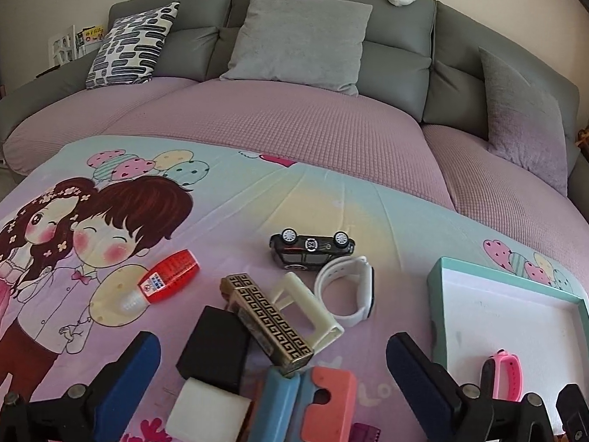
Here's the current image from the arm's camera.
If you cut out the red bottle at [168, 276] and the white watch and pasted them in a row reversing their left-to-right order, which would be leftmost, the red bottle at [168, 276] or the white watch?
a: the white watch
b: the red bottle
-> a
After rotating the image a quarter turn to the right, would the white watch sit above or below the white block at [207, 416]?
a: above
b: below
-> b
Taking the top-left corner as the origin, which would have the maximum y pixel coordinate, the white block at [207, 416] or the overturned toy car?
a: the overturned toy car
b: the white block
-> b
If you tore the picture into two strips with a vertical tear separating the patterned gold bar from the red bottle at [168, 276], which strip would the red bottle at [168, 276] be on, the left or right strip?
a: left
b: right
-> a
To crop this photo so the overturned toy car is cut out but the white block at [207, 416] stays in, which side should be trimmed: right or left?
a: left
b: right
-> b
